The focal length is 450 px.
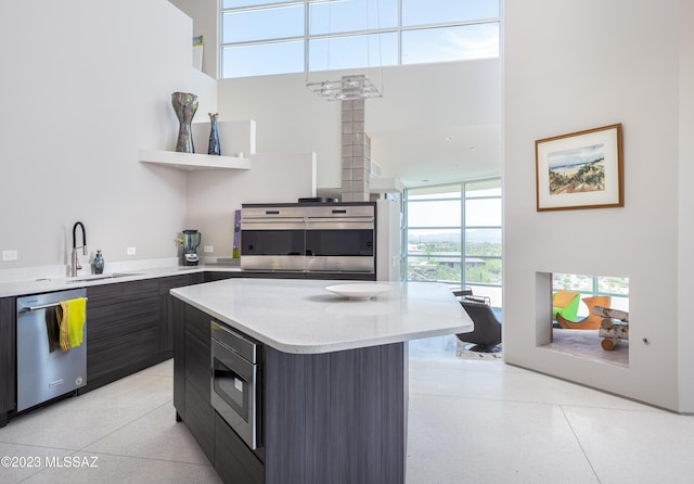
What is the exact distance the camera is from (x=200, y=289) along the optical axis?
2.61 m

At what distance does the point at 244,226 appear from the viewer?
5.22 metres

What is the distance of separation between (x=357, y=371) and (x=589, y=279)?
856 cm

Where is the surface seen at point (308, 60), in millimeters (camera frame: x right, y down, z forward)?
(-565, -2664, 6613)

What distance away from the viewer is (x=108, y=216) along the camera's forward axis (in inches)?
173

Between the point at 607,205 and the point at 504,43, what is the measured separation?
1.82m

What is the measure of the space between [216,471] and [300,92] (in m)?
5.27

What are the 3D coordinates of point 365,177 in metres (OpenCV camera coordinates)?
(0.26, -0.89, 6.19)

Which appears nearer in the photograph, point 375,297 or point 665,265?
point 375,297

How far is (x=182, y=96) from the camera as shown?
5125 mm

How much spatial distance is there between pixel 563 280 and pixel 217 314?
8.39 m

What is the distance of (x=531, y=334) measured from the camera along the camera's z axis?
398 centimetres

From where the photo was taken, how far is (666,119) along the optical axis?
3082mm

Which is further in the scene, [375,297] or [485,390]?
[485,390]

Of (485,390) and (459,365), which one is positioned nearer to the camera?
(485,390)

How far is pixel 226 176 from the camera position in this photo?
222 inches

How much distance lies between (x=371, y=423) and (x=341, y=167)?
15.9 ft

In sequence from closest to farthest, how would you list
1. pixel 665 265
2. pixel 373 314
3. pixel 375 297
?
pixel 373 314
pixel 375 297
pixel 665 265

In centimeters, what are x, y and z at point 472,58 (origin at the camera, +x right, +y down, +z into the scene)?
(164, -241, 590)

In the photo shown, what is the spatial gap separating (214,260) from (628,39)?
4.75 meters

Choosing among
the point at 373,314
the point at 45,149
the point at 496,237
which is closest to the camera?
the point at 373,314

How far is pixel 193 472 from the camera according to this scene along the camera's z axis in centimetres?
219

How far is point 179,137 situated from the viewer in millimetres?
5160
